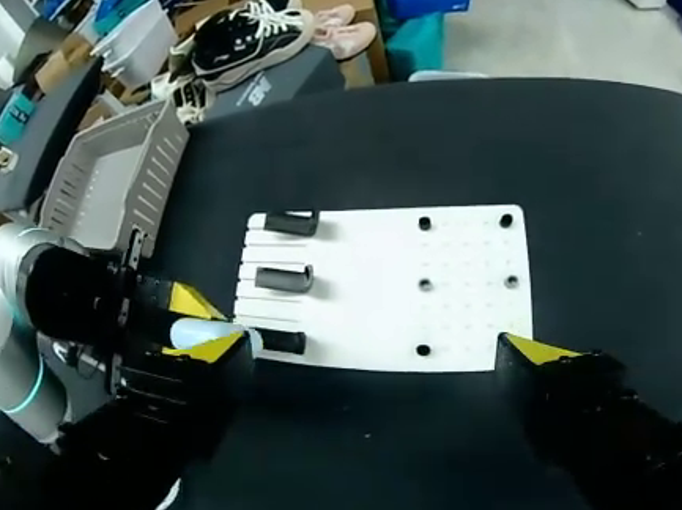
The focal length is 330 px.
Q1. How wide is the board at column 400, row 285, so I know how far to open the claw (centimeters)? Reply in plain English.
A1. Looks like 15.8cm.

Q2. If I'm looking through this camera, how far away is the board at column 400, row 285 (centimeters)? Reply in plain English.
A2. Approximately 30.4cm.

